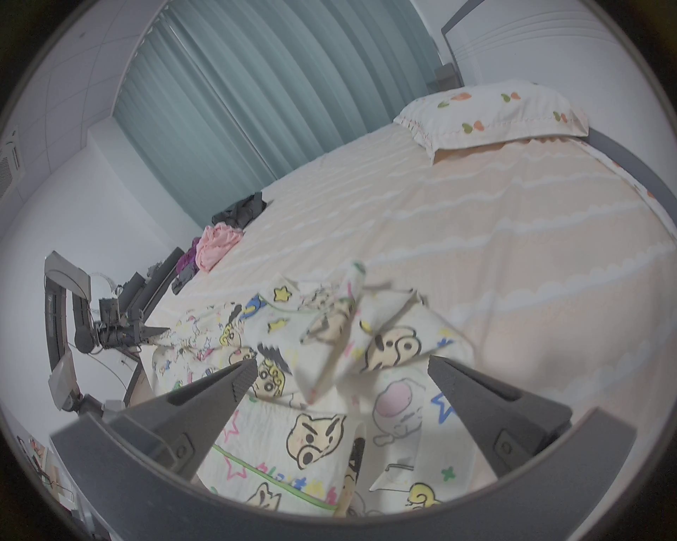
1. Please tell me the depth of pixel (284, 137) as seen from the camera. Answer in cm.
127.8 cm
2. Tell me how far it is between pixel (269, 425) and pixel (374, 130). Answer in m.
1.600 m
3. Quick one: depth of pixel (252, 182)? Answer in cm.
163.5 cm
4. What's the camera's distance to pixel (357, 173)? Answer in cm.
44.9 cm
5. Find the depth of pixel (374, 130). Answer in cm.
114.6 cm
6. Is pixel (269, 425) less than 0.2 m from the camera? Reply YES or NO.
YES
